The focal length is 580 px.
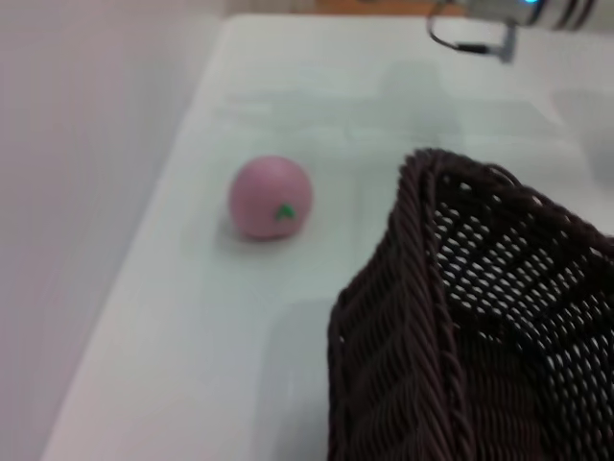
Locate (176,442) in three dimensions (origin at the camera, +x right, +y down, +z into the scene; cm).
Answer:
(-7.3, 12.3, 34.7)

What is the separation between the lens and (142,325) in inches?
15.99

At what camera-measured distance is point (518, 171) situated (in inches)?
20.34

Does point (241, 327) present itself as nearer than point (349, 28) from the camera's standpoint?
Yes

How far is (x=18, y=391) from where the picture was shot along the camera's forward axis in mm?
316

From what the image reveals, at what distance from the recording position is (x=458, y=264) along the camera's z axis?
0.35 meters

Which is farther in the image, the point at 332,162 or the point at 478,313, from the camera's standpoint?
the point at 332,162

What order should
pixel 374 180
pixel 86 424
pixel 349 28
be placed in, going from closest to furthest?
pixel 86 424 → pixel 374 180 → pixel 349 28

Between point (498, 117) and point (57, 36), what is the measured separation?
404 mm

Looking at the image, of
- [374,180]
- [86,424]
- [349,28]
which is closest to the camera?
[86,424]

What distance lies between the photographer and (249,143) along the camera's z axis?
1.805 ft

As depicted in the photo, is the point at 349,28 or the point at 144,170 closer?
the point at 144,170

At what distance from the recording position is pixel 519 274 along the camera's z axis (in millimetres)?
342

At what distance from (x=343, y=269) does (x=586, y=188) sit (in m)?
0.23

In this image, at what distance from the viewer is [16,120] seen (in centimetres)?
30.9

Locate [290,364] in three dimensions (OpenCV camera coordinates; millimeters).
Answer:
(-7, 86, 383)

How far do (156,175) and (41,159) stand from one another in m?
0.18

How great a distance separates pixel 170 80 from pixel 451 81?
291 mm

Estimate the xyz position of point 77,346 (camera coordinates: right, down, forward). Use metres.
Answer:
(-0.144, 0.073, 0.380)

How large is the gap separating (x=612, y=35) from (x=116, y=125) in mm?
574

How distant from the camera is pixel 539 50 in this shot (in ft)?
2.17

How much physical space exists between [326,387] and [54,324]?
17.0 cm

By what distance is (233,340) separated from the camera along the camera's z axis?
39.6cm
